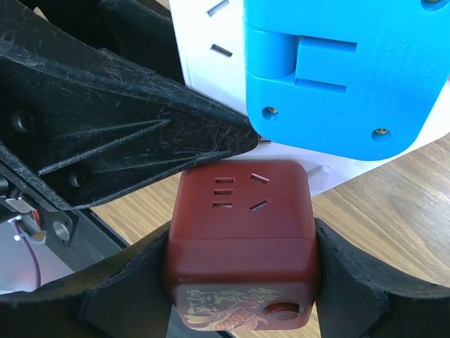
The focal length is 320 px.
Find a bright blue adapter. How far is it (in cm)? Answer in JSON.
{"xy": [349, 67], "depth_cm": 8.2}
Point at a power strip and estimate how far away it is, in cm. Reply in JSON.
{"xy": [207, 15], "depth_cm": 9.5}
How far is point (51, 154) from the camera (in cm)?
10.8
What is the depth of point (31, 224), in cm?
46.5
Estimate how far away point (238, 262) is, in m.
0.11
